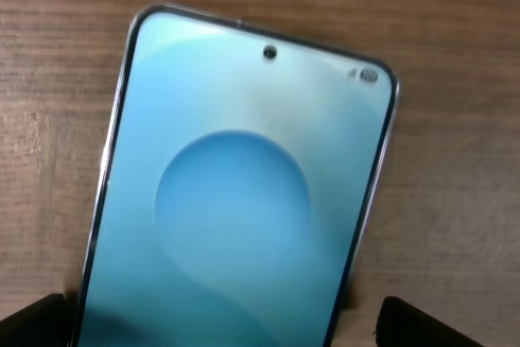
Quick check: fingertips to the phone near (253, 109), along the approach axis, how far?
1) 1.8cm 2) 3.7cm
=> 1) 1.8cm
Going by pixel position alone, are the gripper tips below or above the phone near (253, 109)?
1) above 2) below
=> 2) below
